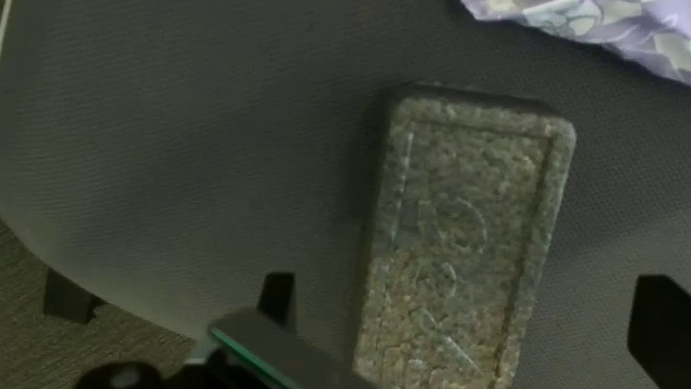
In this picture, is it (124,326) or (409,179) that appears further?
(124,326)

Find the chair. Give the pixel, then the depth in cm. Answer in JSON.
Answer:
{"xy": [182, 110], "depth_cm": 19.8}

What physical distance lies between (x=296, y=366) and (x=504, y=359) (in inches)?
4.27

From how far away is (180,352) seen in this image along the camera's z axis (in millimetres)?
1092

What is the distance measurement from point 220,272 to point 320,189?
48 millimetres

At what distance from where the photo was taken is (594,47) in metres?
0.186

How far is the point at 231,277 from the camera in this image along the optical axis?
22.0cm

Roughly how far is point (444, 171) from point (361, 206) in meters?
0.041

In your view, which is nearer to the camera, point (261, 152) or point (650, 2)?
point (650, 2)

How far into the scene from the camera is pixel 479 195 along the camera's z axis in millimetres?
178

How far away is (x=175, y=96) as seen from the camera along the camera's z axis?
197 mm

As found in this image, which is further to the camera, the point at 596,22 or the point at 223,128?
the point at 223,128

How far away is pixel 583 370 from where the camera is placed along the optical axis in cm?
22.5

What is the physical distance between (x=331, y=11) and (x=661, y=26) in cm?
8.9

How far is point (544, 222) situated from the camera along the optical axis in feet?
0.582

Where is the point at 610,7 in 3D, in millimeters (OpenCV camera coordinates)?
(68, -48, 163)

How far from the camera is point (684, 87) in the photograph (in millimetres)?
190

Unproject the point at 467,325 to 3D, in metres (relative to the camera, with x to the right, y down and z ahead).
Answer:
(0.037, 0.040, 0.189)
